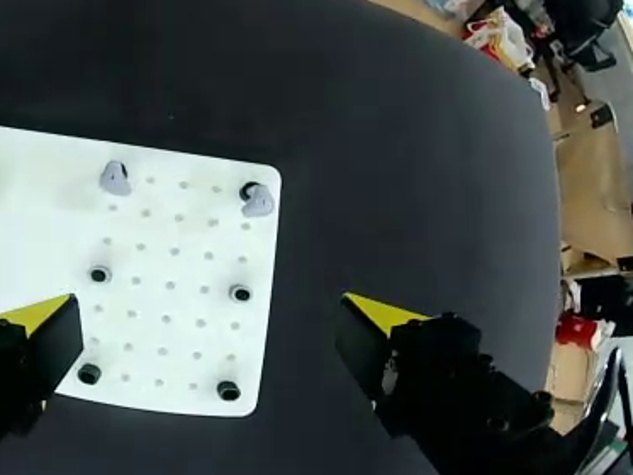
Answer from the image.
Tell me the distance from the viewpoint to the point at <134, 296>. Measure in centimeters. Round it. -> 18 centimeters.
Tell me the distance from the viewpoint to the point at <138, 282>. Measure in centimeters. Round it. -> 18 centimeters.
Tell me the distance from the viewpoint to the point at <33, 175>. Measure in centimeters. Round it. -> 16 centimeters.
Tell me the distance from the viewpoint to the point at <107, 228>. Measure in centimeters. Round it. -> 18 centimeters.
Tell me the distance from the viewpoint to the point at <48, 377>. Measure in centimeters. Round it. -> 7 centimeters.
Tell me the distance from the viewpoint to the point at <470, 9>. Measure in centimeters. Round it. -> 137 centimeters.
